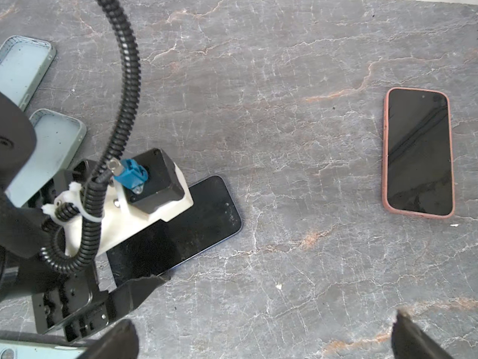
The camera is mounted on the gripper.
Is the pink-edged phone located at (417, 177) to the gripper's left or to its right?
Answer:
Aligning the TCP with the pink-edged phone located at (417, 177) requires a shift to the right.
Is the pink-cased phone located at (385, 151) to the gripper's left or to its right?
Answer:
Aligning the TCP with the pink-cased phone located at (385, 151) requires a shift to the right.
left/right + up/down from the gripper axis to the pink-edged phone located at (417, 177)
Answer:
Aligning the claw with the pink-edged phone located at (417, 177) in the end effector's frame takes 0.178m right and 0.033m down.
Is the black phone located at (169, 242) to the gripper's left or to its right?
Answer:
Aligning the TCP with the black phone located at (169, 242) requires a shift to the left.
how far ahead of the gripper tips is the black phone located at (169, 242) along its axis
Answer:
The gripper's remaining advance to be level with the black phone located at (169, 242) is 0.165m.
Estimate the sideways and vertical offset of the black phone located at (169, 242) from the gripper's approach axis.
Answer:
The alignment correction needed for the black phone located at (169, 242) in the gripper frame is 0.100m left and 0.088m down.
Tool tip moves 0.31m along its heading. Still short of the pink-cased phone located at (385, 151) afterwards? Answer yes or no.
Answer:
No.
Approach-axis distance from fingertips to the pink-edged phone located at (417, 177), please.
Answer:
The axial distance from the jaws to the pink-edged phone located at (417, 177) is 0.200m.
